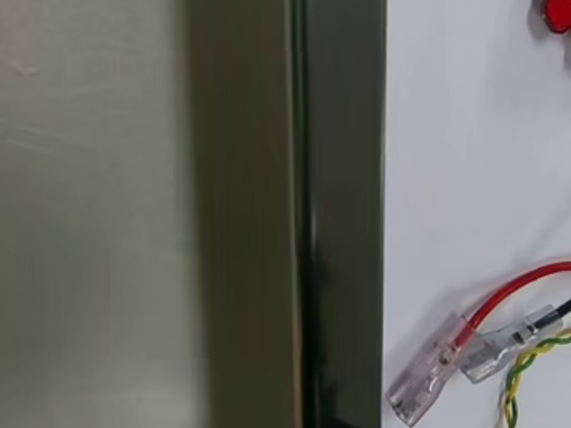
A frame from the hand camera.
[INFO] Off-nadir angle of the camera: 27°
